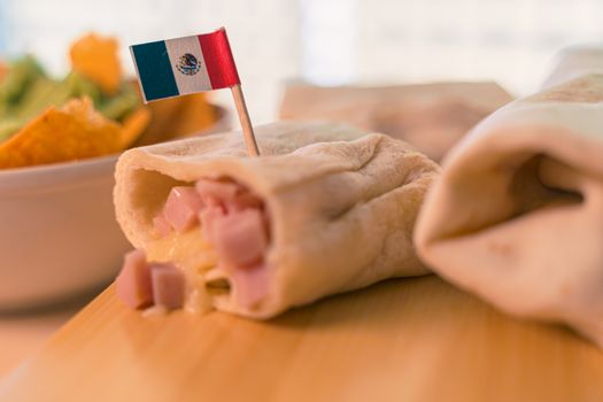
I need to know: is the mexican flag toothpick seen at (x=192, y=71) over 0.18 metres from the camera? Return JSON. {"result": true}
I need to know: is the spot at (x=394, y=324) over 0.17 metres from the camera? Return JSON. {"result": true}
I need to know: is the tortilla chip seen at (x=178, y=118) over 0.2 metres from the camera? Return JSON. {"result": true}
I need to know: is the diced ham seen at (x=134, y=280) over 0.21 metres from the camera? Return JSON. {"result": true}
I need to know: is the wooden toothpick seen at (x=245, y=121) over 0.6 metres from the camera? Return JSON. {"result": false}
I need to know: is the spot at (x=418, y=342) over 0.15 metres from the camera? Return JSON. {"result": true}
